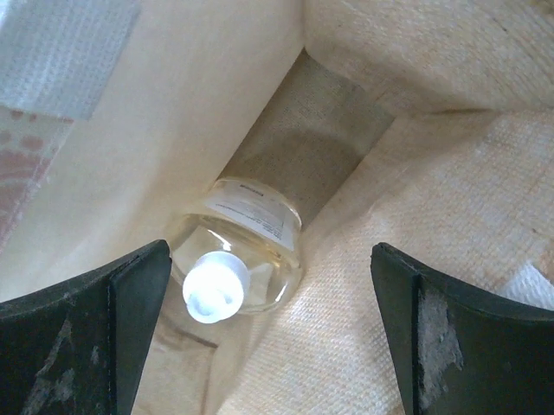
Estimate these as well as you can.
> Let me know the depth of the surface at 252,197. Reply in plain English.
Around 24.8 centimeters.
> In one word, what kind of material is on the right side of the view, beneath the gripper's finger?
Fabric
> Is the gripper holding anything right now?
No, there is nothing between its two fingers.
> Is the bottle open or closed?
The bottle is closed with its cap on.
